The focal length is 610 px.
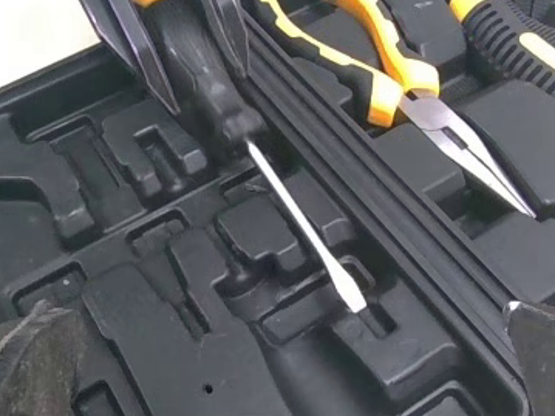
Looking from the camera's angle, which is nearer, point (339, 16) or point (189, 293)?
point (189, 293)

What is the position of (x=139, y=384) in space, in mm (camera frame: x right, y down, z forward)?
(-45, 57, 191)

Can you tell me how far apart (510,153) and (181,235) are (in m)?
0.132

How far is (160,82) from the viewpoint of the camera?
9.91 inches

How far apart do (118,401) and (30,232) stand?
8.5 centimetres

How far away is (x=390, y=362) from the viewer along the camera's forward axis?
0.198m

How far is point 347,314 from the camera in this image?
0.210 meters

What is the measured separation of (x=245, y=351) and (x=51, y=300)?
7.7cm

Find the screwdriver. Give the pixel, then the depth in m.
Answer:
(224, 104), 0.249 m

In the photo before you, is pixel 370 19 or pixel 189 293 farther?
pixel 370 19

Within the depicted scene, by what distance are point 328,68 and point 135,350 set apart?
0.148 m

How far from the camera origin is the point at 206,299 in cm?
21.2

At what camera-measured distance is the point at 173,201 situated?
0.247m

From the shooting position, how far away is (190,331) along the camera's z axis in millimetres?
209

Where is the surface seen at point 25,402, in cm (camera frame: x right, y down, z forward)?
(-3.1, 2.4, 7.1)

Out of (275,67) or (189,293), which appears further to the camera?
(275,67)

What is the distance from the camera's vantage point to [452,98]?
27.6 centimetres

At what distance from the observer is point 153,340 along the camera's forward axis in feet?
0.664
